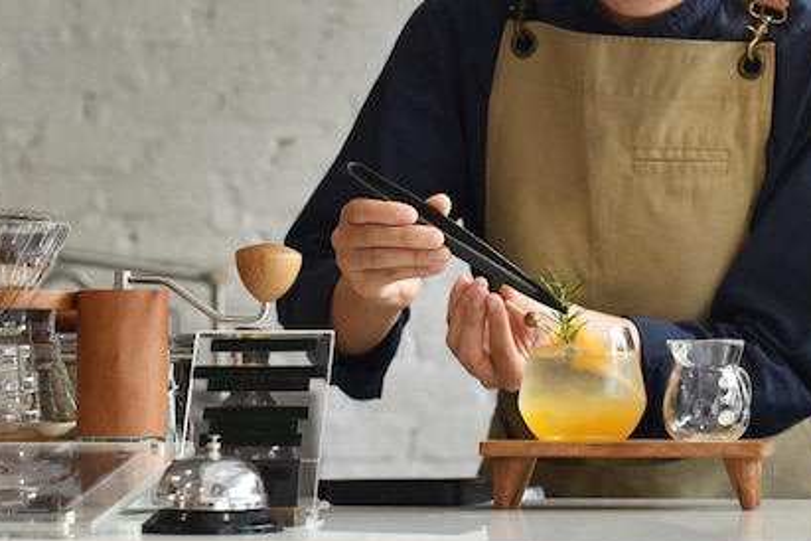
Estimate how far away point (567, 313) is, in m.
2.41
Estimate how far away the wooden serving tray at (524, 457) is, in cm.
230.1
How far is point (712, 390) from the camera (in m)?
2.36
